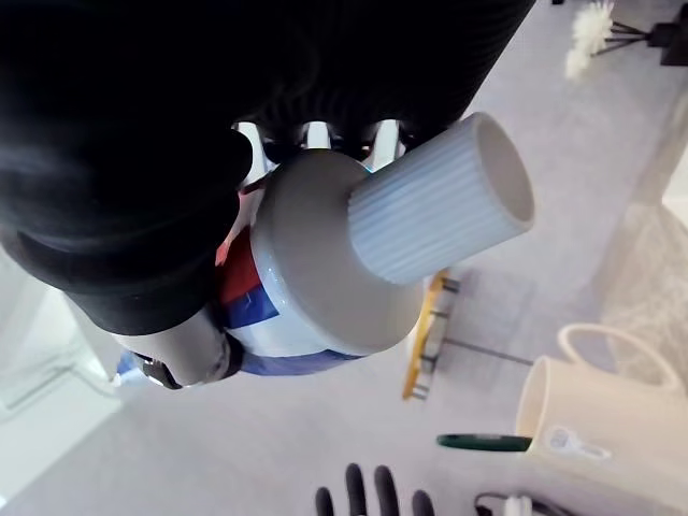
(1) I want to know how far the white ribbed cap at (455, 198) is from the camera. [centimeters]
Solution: 7.0 centimeters
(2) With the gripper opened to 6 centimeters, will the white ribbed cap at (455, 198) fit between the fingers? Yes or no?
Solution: yes
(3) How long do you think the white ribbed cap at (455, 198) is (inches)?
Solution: 1.8 inches
